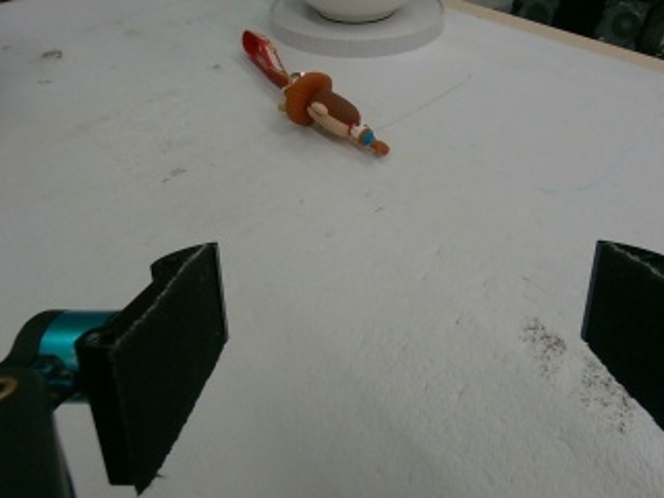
Q: For the point at [121, 416] and the point at [318, 469], whose distance to the camera is larger?
A: point at [318, 469]
Q: Depth to the point at [490, 69], please. In centimeters, please. Just the number.
A: 35.7
Q: how far apart the point at [409, 285] and the point at [469, 447]
In centimeters, please. Just the number.
A: 7.4
Q: Is it the point at [561, 84] or the point at [469, 447] that's farther from the camera?
A: point at [561, 84]
Q: Find the distance between the point at [57, 177] and the camera. In centimeters, please. Just the number.
A: 28.1
Q: Distance of the point at [409, 285] from the lens, in centimeters? Just the number.
A: 20.5
Q: Please estimate how far the point at [561, 84] lies from the point at [490, 69]. In centimeters, please. Just the number.
A: 5.5
